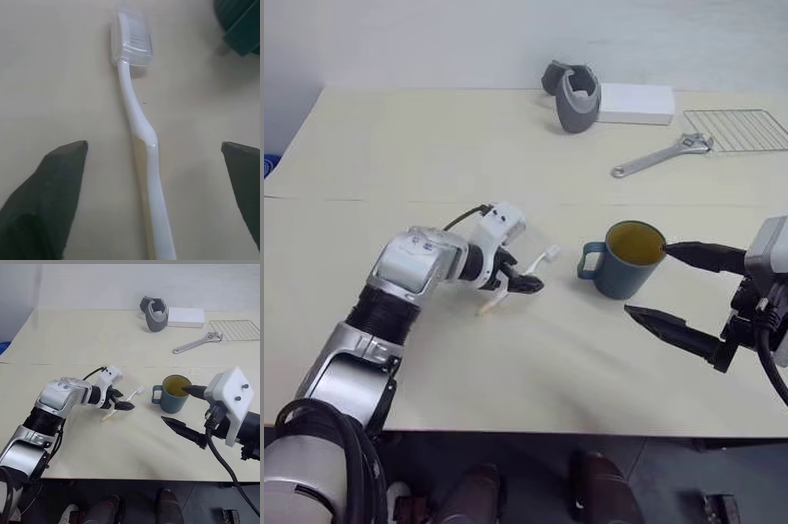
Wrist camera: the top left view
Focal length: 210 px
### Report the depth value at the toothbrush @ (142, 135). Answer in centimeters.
11.5 centimeters

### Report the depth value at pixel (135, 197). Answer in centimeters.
11.0 centimeters

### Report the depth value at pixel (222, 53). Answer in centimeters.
16.3 centimeters

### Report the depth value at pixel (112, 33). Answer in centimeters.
13.8 centimeters

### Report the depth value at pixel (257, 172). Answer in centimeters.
6.9 centimeters

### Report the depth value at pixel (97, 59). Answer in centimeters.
13.9 centimeters

